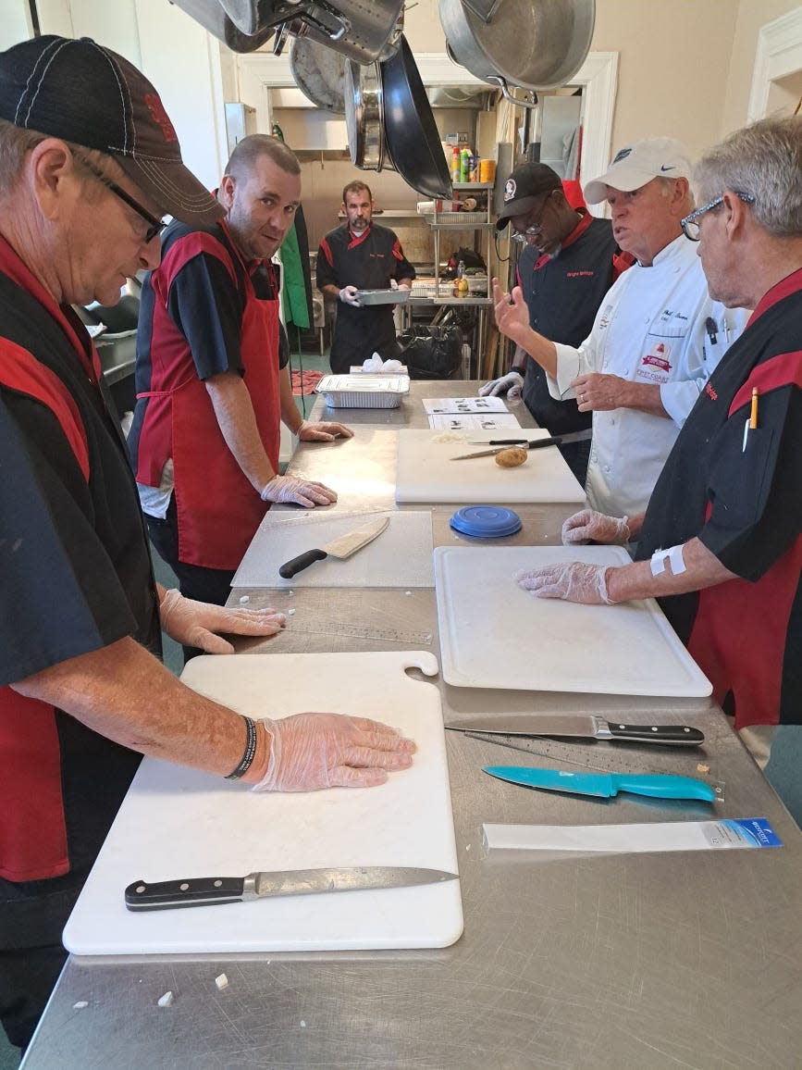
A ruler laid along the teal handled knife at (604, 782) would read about 24.6 centimetres.
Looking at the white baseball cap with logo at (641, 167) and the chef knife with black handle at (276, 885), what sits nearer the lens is the chef knife with black handle.
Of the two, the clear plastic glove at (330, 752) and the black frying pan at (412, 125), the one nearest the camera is the clear plastic glove.
